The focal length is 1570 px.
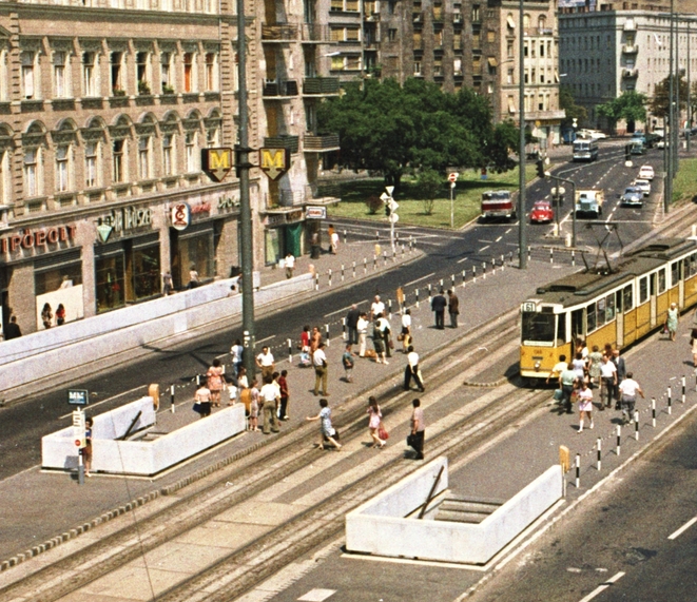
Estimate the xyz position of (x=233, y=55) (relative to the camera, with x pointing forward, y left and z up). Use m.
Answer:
(72.97, 5.27, 11.34)

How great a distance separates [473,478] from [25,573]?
11.3 m

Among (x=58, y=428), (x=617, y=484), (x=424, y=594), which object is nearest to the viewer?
(x=424, y=594)

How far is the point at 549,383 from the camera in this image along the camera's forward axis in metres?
49.4

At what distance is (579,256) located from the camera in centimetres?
7686

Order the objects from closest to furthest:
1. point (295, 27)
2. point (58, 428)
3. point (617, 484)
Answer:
point (617, 484) → point (58, 428) → point (295, 27)

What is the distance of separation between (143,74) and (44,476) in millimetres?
28951

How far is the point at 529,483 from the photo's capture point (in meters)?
36.7

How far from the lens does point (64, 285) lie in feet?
201

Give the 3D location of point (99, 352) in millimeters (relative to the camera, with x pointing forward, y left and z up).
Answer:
(56190, 8632, -1782)

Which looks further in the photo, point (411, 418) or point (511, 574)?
point (411, 418)

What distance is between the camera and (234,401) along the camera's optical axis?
45551 millimetres

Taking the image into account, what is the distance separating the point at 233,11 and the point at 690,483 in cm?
4037

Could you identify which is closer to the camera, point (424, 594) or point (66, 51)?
point (424, 594)

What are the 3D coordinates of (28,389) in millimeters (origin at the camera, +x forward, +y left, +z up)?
(51793, 10167, -2812)

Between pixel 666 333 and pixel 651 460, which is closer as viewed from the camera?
pixel 651 460

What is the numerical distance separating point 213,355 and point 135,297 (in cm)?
1142

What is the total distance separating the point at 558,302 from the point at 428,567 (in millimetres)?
18695

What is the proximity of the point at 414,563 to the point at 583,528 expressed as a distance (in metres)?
4.47

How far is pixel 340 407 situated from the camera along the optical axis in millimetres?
47188

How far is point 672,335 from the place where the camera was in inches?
2306

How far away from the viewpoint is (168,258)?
2687 inches

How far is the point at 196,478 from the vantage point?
39.5 m
